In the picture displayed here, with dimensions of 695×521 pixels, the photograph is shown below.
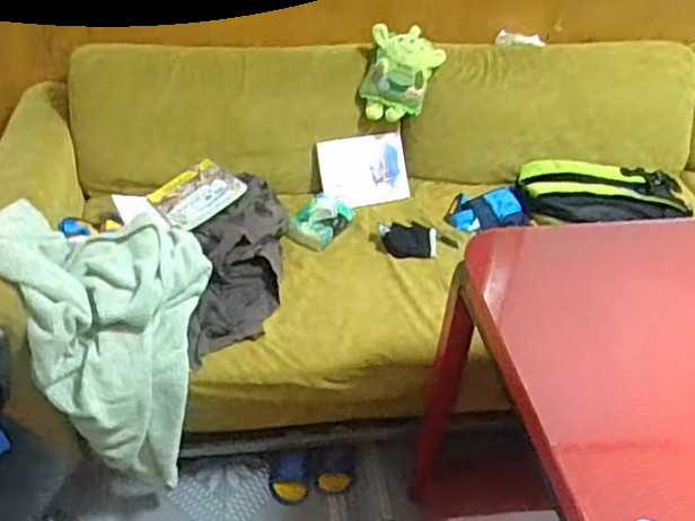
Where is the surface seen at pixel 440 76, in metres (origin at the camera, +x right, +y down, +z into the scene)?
(0.247, -0.490, 1.794)

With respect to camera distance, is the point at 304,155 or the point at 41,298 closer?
the point at 41,298

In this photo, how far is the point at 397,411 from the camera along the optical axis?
1.501 metres

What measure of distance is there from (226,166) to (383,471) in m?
0.839

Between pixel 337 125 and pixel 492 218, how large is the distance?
0.451 m

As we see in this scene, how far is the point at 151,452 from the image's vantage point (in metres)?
1.322

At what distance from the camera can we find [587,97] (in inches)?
68.00

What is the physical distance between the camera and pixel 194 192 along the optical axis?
5.152 ft

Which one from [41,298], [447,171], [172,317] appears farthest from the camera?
[447,171]

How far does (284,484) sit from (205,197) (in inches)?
27.07

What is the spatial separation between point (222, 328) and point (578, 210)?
89.1cm

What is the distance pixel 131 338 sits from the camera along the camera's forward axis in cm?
125.2

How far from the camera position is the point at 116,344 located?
1239 mm

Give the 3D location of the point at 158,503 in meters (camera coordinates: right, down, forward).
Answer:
(-0.418, 0.538, 1.493)

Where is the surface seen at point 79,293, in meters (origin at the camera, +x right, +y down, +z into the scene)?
(-0.498, 0.062, 1.253)

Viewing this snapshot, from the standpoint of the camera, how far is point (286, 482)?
157.6cm

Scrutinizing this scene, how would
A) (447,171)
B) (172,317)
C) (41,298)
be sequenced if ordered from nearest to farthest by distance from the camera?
(41,298)
(172,317)
(447,171)

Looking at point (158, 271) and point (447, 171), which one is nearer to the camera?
point (158, 271)

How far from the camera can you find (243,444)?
1.639m

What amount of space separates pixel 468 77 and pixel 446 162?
232mm

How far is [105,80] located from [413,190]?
0.819m

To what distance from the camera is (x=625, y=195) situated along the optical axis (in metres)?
1.730

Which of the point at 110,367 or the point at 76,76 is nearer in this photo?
the point at 110,367
